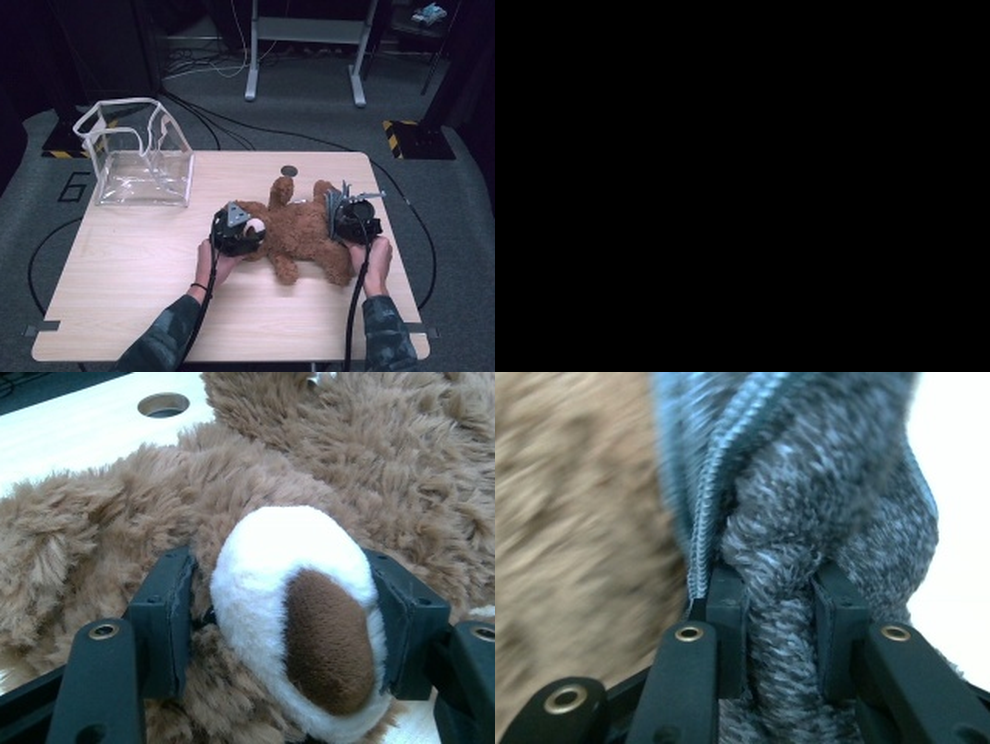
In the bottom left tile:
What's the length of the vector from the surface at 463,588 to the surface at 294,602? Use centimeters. approx 7.4 centimeters
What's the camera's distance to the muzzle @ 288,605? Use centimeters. Somewhere near 7.2 centimeters.
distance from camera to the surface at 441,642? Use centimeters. 6.7 centimeters from the camera.
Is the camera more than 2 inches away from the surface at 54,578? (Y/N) Y.
